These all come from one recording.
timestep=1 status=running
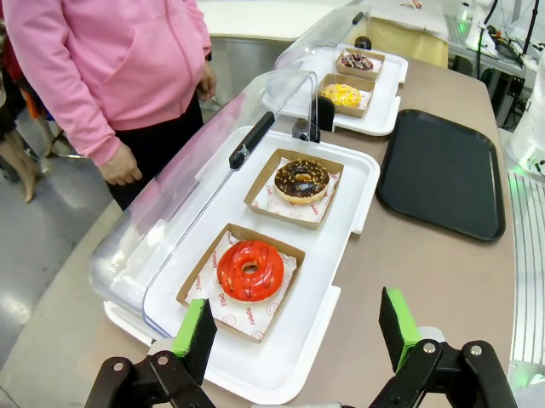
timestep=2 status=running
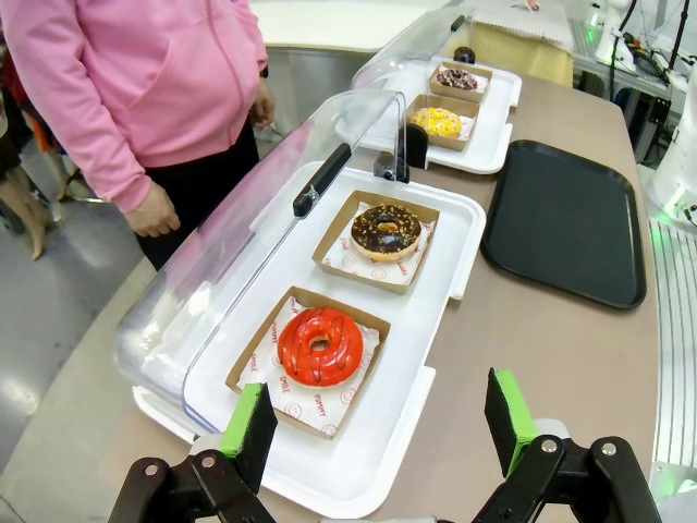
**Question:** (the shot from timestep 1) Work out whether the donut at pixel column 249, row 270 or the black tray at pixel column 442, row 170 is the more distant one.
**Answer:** black tray

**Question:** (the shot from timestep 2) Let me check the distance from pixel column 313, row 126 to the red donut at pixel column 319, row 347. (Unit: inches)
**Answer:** 9.8

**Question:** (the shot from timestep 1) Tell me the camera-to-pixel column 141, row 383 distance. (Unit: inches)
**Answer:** 3.4

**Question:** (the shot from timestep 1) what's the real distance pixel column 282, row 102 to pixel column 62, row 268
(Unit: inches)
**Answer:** 70.4

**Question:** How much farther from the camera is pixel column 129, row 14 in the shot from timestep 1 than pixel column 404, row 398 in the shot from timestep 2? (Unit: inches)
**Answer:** 3.2

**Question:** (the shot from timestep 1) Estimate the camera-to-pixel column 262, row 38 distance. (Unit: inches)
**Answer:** 42.4

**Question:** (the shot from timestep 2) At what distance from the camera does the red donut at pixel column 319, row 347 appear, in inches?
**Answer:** 16.7

